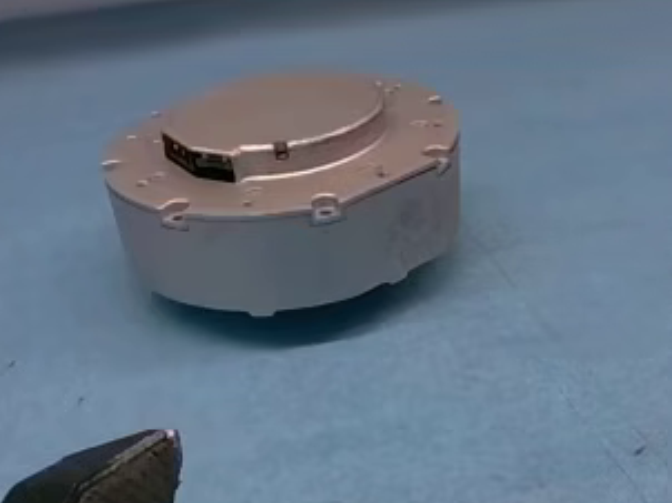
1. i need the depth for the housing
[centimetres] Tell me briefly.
22.6 cm from the camera.
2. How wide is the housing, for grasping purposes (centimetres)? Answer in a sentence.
That'd be about 9.6 cm.
